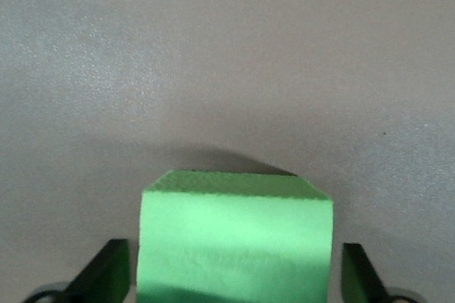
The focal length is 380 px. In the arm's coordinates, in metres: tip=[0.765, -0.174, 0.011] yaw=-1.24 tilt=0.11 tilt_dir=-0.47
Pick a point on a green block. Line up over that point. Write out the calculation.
Green block: pixel (234, 273)
Going straight down, the gripper lands at: (235, 263)
Offset right in the picture ≈ -0.001 m
Offset up in the picture ≈ 0.015 m, ignoring height (the point only appears below the landing spot because of the viewpoint)
Picture right, in the arm's axes = (cos(yaw), sin(yaw)) = (cos(-1.24), sin(-1.24)) = (0.325, -0.946)
Picture up, in the arm's axes = (-sin(yaw), cos(yaw)) = (0.946, 0.325)
Move = offset right × picture right + offset up × picture up = -0.001 × (0.325, -0.946) + 0.015 × (0.946, 0.325) = (0.014, 0.006) m
Goal = tip + move = (0.765, -0.174) + (0.014, 0.006) = (0.779, -0.168) m
Length of the move = √(0.014² + 0.006²) = 0.015 m
Already lined up (within 0.02 m)? 0.015 < 0.02, so yes
